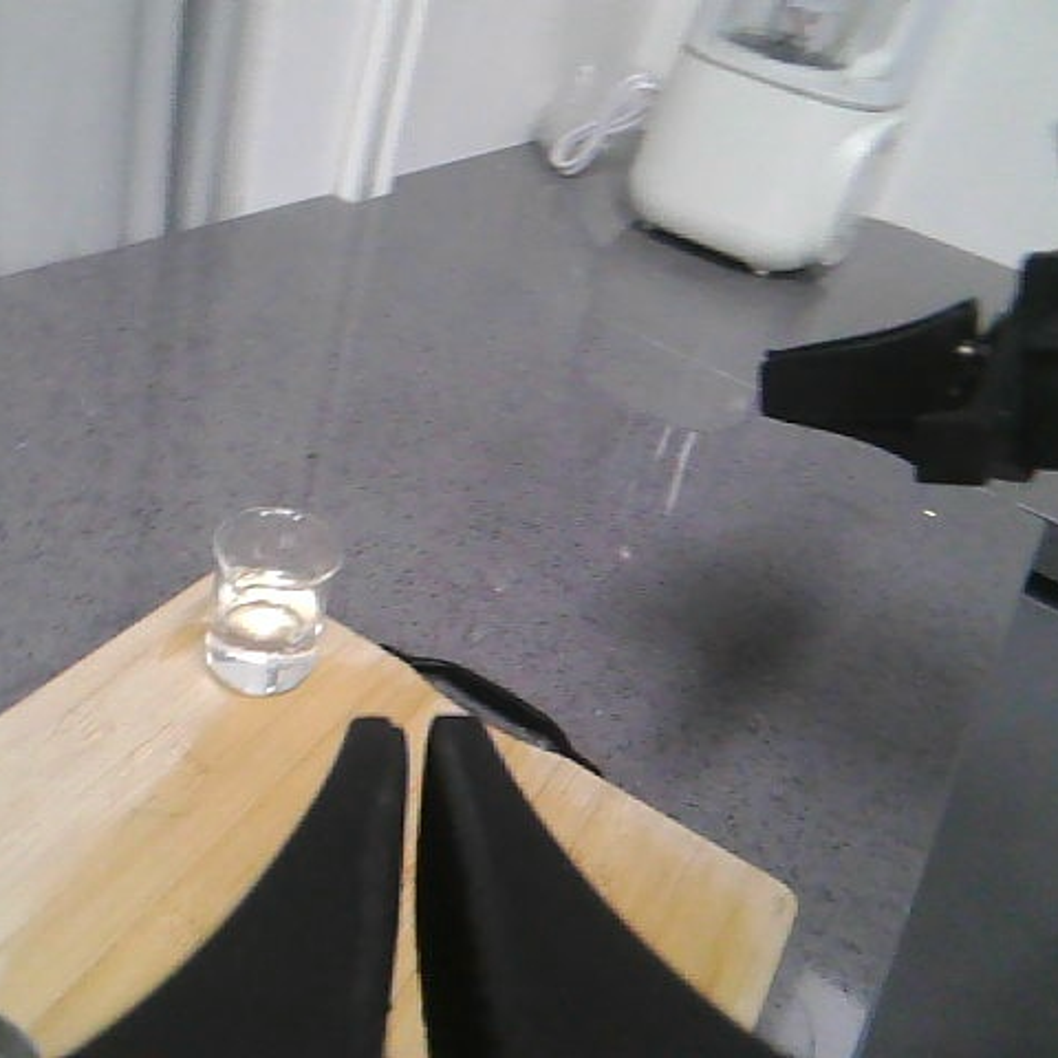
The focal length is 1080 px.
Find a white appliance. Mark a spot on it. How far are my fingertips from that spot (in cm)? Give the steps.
Where the fingertips would meet: at (414, 793), depth ≈ 11.6 cm
White appliance: at (776, 115), depth ≈ 95.2 cm
Forward = object depth − fingertip depth = 95.2 − 11.6 = 83.6 cm
Right of the fingertips ≈ 31.2 cm
Down from the fingertips ≈ -35.4 cm
Straight-line distance = √(forward² + right² + down²) = √(83.6² + 31.2² + (-35.4)²) = 96.0 cm
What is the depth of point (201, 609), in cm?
47.1
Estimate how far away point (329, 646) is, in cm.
46.7
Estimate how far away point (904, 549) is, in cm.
66.7
